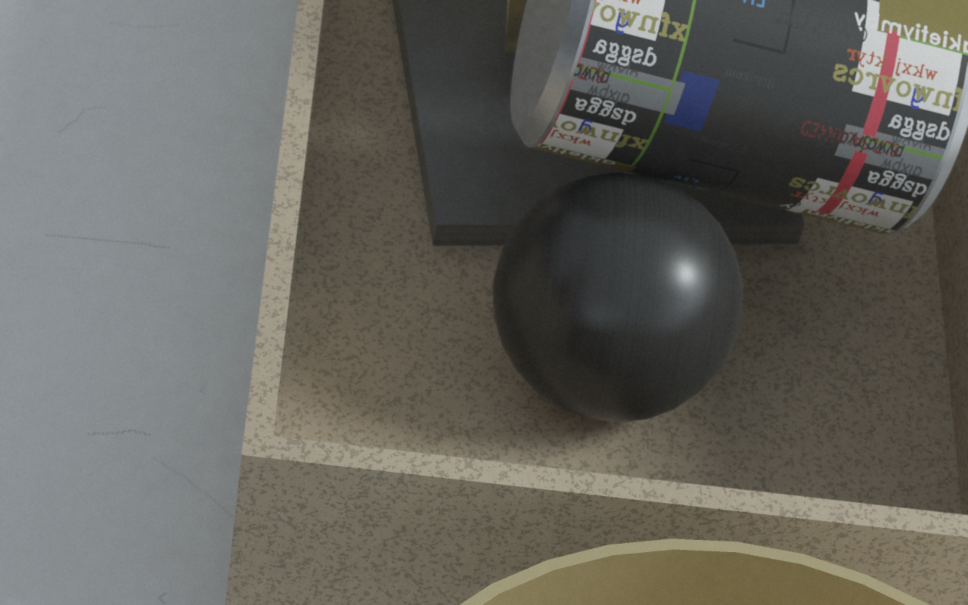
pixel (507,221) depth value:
0.838 meters
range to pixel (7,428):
0.777 meters
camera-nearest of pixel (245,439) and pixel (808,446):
pixel (245,439)
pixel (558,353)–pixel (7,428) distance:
0.147 meters
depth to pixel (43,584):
0.744 meters
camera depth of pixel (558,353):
0.763 meters
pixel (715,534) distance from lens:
0.697 meters
